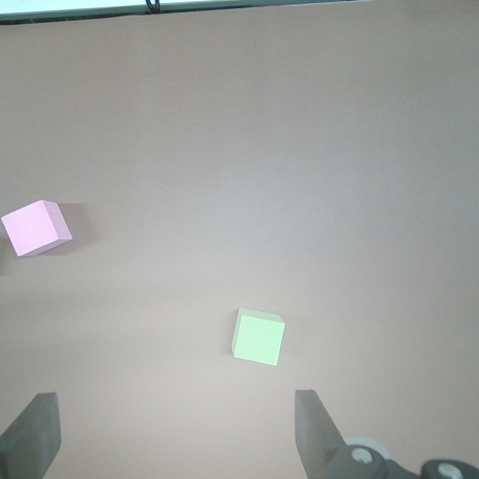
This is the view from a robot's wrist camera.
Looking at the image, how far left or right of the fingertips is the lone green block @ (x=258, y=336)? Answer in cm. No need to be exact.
right by 9
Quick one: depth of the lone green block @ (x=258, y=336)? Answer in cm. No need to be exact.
54
